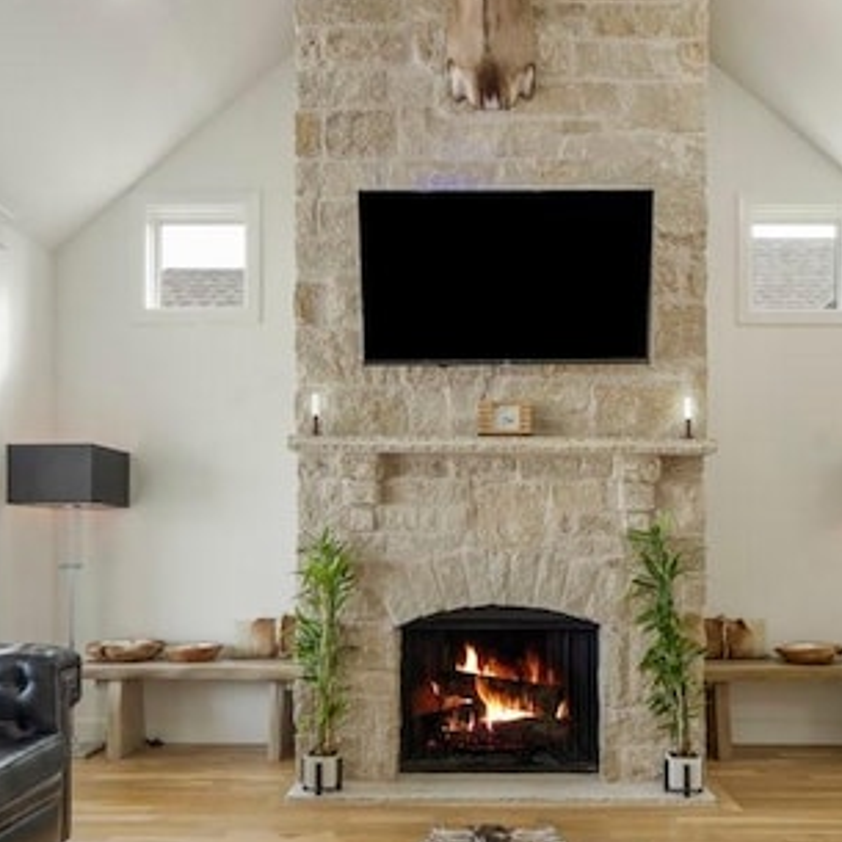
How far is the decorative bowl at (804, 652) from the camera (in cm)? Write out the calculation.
Edge pixels: (776, 653), (841, 653)
Real size ≈ 34.9 cm
Size in pixels = 841 - 776 = 65 px
Focal length ≈ 950 px
Depth = focal length * real size / size in pixels = 950 * 34.9 / 65 = 510.1 cm
